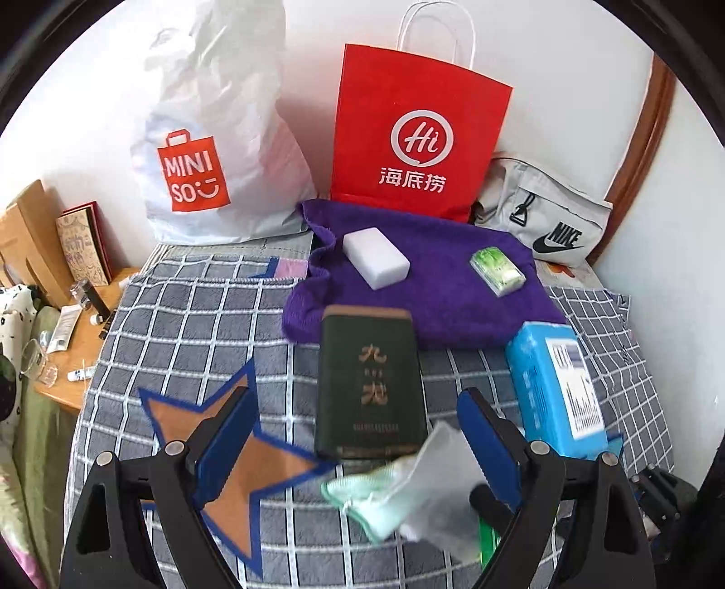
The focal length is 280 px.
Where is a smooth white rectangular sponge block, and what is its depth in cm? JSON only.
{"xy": [376, 263], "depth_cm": 31.9}
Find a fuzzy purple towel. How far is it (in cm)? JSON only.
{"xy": [435, 295], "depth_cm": 34.4}
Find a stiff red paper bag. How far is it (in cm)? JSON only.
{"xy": [417, 141], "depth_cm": 31.1}
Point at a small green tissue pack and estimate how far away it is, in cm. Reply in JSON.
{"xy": [497, 271], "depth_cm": 36.1}
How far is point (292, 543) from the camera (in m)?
0.160
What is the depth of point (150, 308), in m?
0.265
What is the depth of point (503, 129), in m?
0.387
